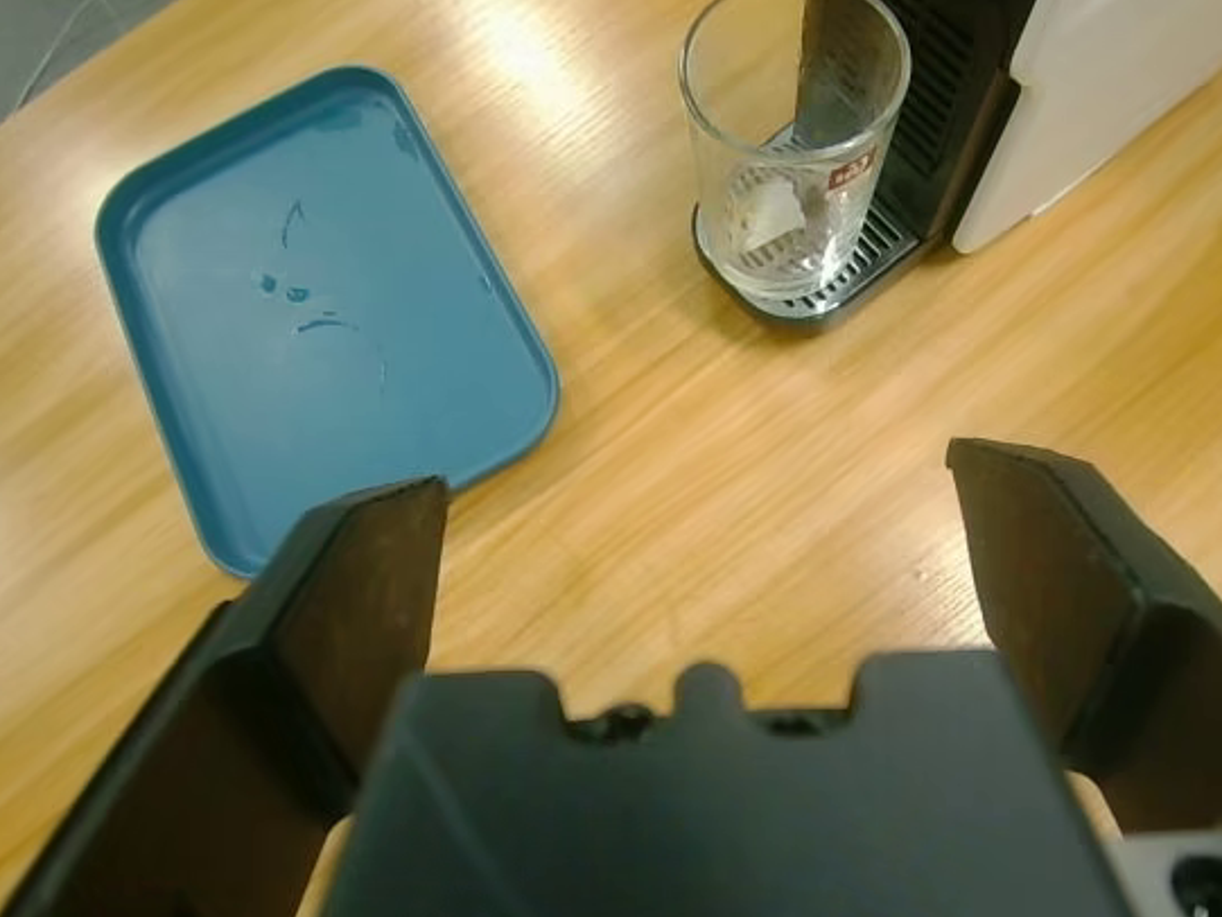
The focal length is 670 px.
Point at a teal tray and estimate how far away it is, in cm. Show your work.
Pixel: (319, 306)
Edge pixels: (150, 400), (481, 235)
Span in pixels = √((481 − 150)² + (400 − 235)²) = 370 px
True span ≈ 17.1 cm
Distance from the camera = focal length × true span / span in pixels = 670 × 17.1 / 370 = 31.0 cm
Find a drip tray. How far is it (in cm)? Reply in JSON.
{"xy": [848, 281], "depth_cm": 28.4}
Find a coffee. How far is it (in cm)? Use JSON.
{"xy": [780, 238], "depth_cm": 24.7}
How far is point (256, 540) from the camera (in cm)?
29.8
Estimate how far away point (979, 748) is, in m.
0.05
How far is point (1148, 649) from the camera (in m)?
0.07
